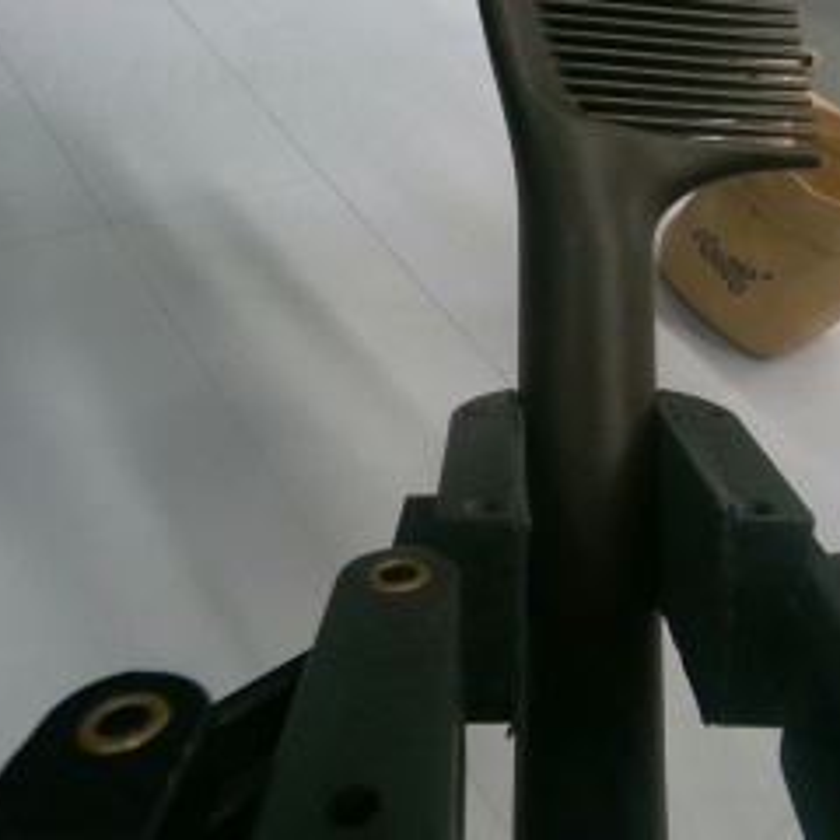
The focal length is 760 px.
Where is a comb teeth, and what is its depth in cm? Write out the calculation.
Pixel: (673, 68)
Edge pixels: (561, 75), (803, 75)
Size in the image = 803 - 561 = 242 px
Actual size ≈ 3.2 cm
Depth = focal length * actual size / size in the image = 760 * 3.2 / 242 = 10.0 cm
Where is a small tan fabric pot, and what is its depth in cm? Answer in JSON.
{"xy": [778, 236], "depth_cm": 28.1}
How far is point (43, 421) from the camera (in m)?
0.235
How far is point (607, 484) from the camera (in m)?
0.083
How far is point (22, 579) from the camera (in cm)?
20.4
